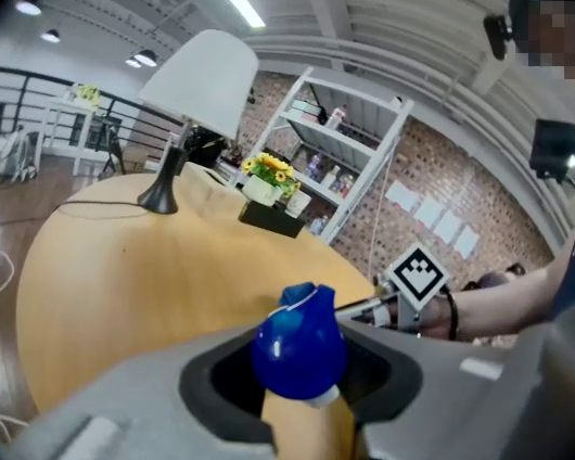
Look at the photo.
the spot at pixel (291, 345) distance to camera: 7.2 cm.
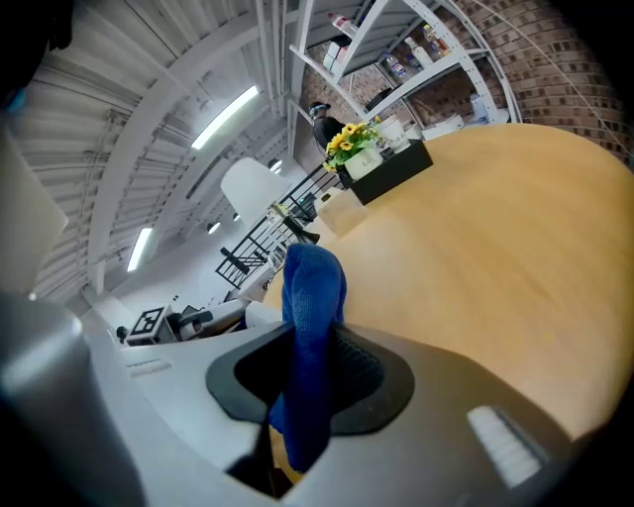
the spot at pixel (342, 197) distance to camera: 44.6 cm.
